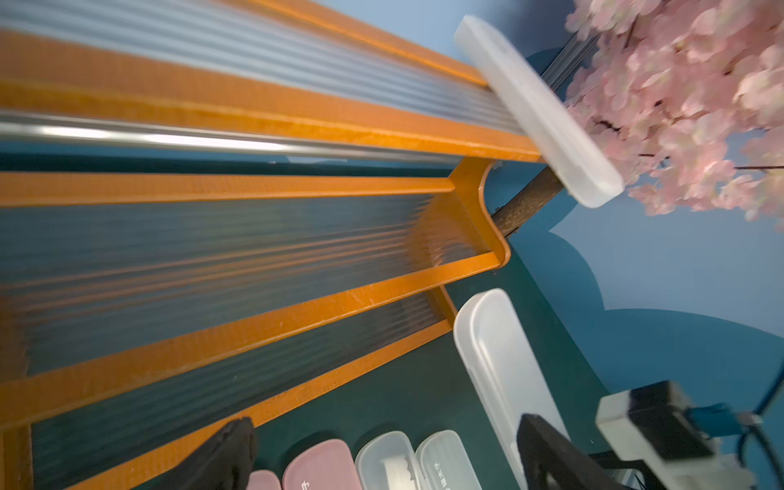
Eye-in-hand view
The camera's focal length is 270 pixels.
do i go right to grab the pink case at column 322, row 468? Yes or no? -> no
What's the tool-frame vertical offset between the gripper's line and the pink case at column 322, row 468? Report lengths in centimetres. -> down by 22.4 centimeters
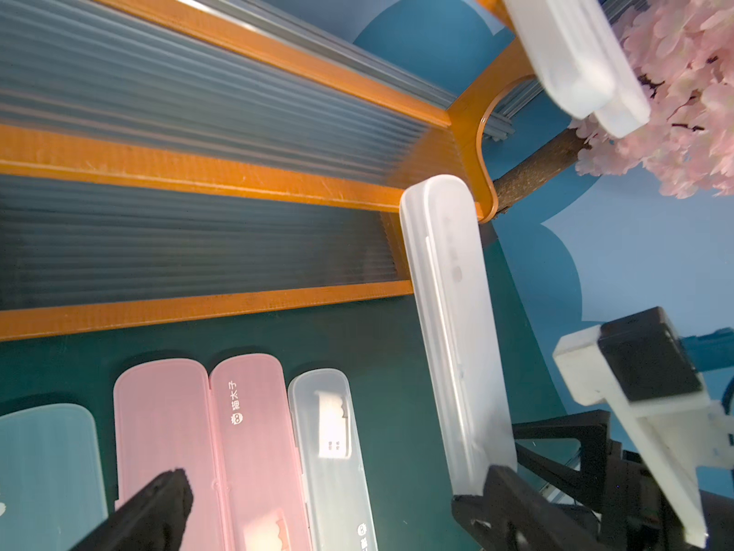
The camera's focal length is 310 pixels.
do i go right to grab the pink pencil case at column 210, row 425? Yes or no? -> no
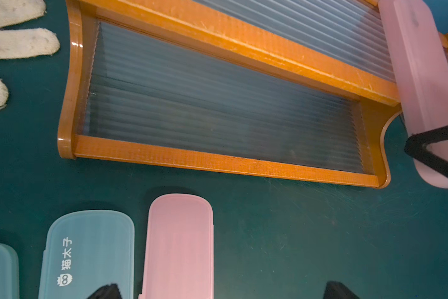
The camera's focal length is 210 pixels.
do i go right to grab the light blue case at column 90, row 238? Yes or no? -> no
